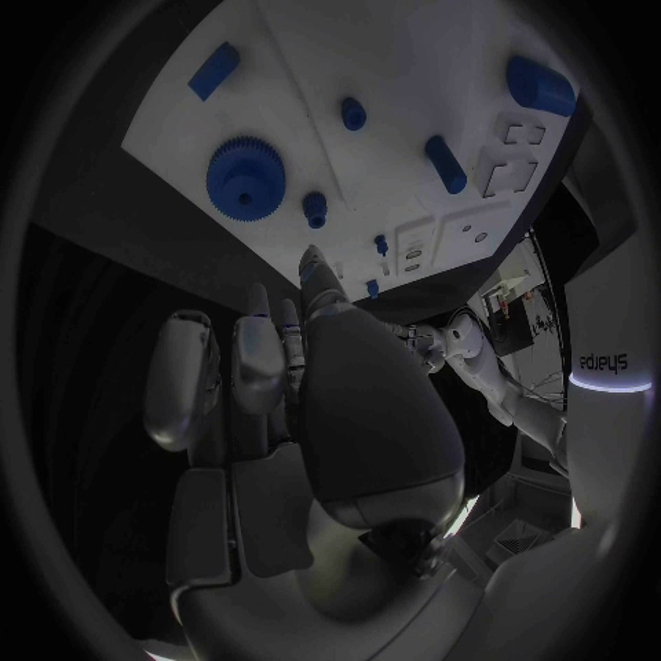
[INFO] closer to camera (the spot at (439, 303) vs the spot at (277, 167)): the spot at (277, 167)
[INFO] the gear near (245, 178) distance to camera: 10.2 centimetres
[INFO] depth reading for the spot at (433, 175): 12.5 centimetres
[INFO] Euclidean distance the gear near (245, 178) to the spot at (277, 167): 2.4 centimetres
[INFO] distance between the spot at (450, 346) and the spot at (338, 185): 42.0 centimetres
